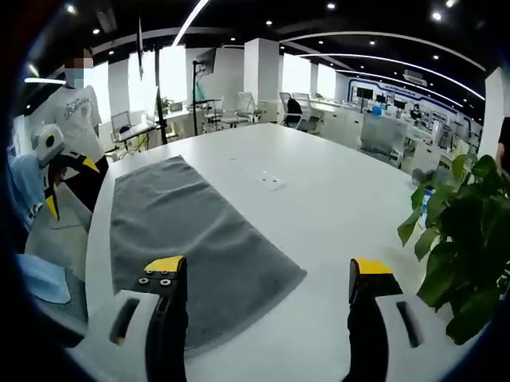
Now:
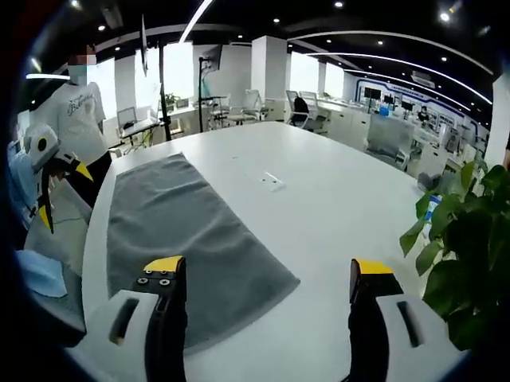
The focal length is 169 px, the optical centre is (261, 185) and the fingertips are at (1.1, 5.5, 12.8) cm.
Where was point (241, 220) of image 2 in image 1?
[245, 218]
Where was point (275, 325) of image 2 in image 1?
[280, 323]
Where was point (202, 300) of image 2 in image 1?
[210, 297]
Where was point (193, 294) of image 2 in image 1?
[195, 294]
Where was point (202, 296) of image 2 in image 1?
[210, 293]
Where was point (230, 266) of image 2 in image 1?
[234, 263]
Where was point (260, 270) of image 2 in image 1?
[267, 265]
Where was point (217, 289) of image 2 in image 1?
[224, 285]
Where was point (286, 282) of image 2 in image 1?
[292, 276]
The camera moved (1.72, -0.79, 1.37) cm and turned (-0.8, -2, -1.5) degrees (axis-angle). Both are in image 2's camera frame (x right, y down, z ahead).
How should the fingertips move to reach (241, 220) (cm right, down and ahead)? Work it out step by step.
In image 1: (245, 218)
Lens distortion: small
Corrected for the turn = (245, 218) rotated by (0.8, 2, 1.5) degrees = (250, 215)
Parallax in x = 250 - 241 = 9 px, too small to triangulate
Depth by eye ~ 36.8 cm
Right of the camera ~ -4.3 cm
Down from the camera ~ 7.8 cm
From the fingertips = (right, down, depth) - fingertips = (-4.3, 7.8, 36.8) - (1.1, 5.5, 12.8) = (-5.4, 2.3, 24.0) cm
Between the fingers? no
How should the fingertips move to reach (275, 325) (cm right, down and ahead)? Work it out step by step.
In image 1: (280, 323)
Lens distortion: too large to triangulate
Depth by eye ~ 18.0 cm
Right of the camera ~ 2.0 cm
Down from the camera ~ 20.2 cm
From the fingertips = (right, down, depth) - fingertips = (2.0, 20.2, 18.0) - (1.1, 5.5, 12.8) = (0.9, 14.7, 5.2) cm
Between the fingers? no
